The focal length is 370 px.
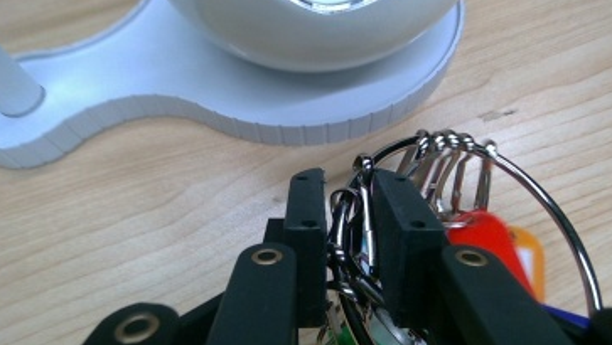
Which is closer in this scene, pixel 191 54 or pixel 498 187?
pixel 498 187

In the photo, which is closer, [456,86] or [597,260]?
[597,260]

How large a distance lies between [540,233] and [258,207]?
116 millimetres

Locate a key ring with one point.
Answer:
[543, 202]

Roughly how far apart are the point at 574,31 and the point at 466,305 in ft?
0.68

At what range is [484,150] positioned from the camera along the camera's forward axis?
150 mm

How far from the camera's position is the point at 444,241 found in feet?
0.25

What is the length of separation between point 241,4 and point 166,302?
0.11 meters

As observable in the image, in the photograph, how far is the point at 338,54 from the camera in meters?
0.13

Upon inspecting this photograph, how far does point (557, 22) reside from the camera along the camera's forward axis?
198mm

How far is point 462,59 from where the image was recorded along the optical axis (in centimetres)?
18.9

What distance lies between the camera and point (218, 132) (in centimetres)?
17.5

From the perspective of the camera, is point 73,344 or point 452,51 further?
point 452,51

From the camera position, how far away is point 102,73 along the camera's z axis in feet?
0.58

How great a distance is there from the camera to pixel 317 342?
112 millimetres

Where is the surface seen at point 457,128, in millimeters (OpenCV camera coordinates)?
(71, -21, 170)

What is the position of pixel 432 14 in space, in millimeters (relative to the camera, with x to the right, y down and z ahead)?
(44, -55, 127)

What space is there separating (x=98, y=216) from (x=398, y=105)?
14.0 centimetres
